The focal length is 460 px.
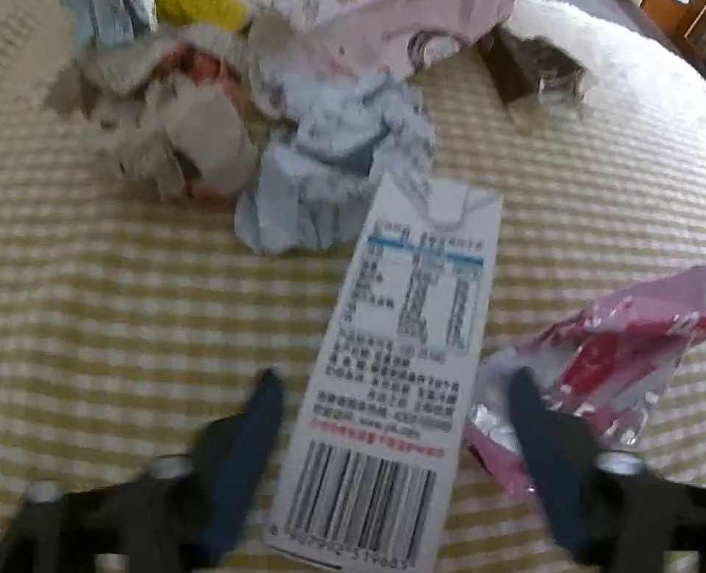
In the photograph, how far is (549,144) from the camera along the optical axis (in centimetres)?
22.4

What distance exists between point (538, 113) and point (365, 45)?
10.5cm

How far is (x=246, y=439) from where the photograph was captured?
0.287 feet

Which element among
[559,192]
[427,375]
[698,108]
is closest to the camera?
[427,375]

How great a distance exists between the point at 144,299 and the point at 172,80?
77 millimetres

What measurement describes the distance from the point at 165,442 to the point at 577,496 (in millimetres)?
121

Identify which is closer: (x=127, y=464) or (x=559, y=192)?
(x=127, y=464)

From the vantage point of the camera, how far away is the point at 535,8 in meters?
0.30

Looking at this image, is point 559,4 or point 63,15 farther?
point 559,4

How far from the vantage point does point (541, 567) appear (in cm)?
12.9

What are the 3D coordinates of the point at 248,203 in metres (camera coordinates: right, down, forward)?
(-0.039, -0.030, 0.163)

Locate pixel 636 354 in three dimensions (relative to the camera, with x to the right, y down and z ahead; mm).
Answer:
(81, 21, 112)

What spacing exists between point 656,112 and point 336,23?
253 mm

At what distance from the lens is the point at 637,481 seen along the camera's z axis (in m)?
0.07

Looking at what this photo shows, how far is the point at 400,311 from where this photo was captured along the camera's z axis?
109 mm

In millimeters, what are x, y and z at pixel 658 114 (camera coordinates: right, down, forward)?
(228, -128, 267)

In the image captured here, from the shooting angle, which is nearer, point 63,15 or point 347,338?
point 347,338

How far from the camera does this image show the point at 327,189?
0.15 metres

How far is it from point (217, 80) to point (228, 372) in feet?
0.32

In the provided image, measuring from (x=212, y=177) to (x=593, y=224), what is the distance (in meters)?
0.18

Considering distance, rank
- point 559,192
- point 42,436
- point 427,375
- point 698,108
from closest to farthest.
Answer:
point 427,375, point 42,436, point 559,192, point 698,108

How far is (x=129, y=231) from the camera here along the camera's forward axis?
0.16m

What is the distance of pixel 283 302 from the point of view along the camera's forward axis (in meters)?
0.16
